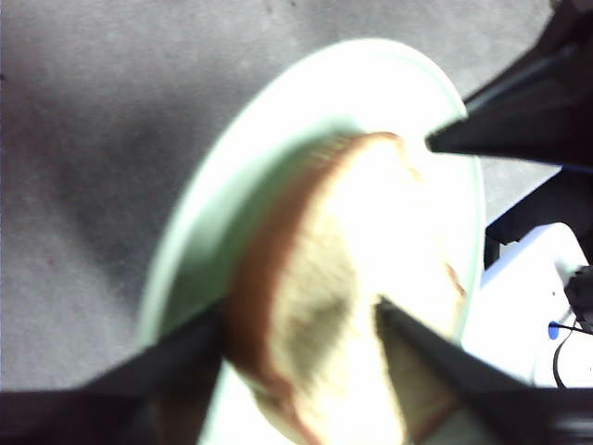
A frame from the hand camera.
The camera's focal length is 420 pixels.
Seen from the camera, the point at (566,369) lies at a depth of 16.8 inches.
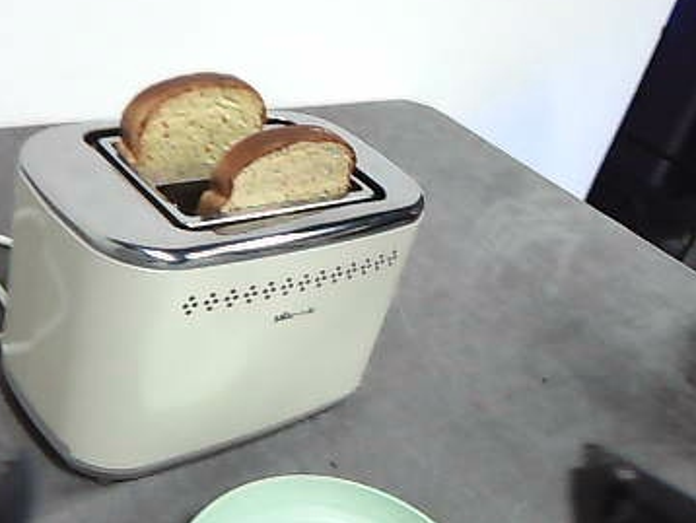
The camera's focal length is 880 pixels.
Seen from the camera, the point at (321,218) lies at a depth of 20.5 inches.
